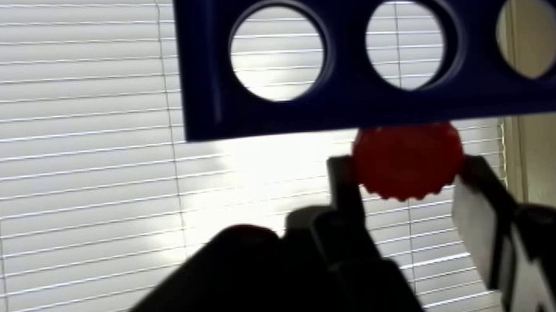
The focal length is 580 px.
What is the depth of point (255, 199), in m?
0.76
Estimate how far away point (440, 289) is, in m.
0.85
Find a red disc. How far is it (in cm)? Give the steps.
Location: (407, 157)
Edges: (354, 166), (462, 158)
Size in pixels = sqrt((462 - 354)^2 + (166 - 158)^2) = 108 px
Physical size ≈ 3.0 cm
Depth = focal length * physical size / size in pixels = 580 * 3.0 / 108 = 16.1 cm
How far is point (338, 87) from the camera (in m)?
0.15
